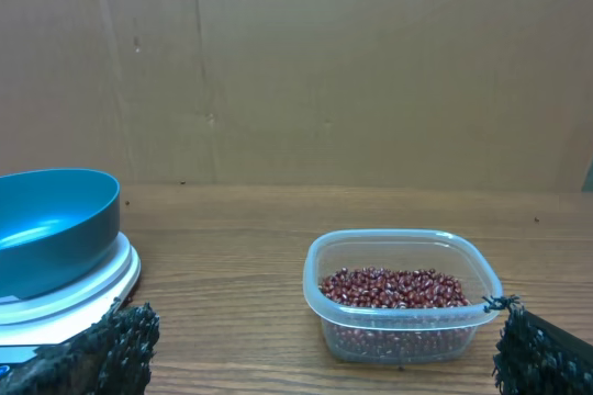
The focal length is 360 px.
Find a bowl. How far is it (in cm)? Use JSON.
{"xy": [44, 224], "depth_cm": 39.4}
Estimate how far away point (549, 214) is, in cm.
55.4
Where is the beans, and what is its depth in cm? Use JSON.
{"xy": [392, 288], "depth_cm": 32.1}
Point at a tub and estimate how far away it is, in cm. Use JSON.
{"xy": [395, 247], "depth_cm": 35.4}
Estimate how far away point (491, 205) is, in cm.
57.7
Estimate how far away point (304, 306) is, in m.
0.359
